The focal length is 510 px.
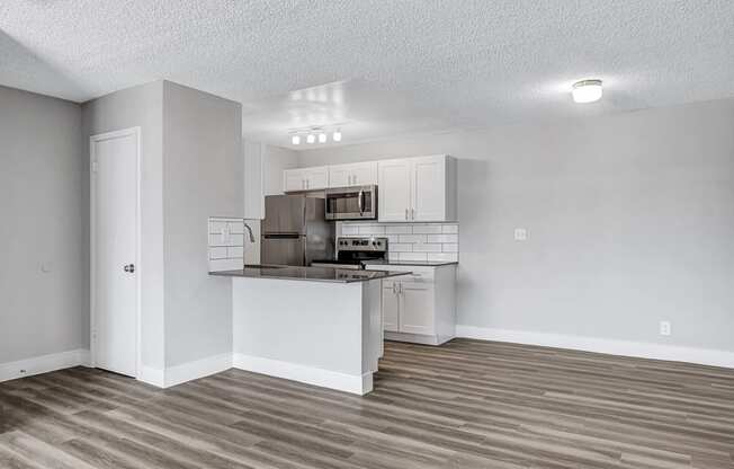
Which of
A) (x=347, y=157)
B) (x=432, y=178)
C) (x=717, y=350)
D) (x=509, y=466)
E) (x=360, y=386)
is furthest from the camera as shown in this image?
(x=347, y=157)

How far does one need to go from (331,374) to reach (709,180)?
366 cm

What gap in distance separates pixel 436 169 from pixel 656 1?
121 inches

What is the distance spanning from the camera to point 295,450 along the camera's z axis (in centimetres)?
270

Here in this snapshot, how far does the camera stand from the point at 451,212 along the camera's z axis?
561cm

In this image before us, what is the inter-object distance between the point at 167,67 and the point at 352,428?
8.79 ft

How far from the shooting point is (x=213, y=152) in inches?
164

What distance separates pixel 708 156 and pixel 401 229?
3128mm

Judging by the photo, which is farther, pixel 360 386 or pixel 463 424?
pixel 360 386

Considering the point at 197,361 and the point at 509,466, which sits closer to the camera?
the point at 509,466

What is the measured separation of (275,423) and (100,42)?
252cm

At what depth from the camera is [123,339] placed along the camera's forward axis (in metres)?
4.11

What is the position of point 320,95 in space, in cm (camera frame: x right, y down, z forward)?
(-39, -116, 426)

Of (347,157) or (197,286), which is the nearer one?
(197,286)

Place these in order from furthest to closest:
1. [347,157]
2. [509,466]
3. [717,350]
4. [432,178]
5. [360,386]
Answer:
[347,157]
[432,178]
[717,350]
[360,386]
[509,466]

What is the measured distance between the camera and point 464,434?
292 centimetres

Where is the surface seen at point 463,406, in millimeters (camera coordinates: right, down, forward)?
(644, 1148, 3408)

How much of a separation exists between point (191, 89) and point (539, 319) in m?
3.96

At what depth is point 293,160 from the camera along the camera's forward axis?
22.8 feet

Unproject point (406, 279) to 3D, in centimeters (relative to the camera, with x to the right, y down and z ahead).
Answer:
(43, 47, 544)

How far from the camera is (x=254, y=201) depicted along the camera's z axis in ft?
13.8

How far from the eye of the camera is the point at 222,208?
4.24m

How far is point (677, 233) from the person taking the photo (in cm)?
460
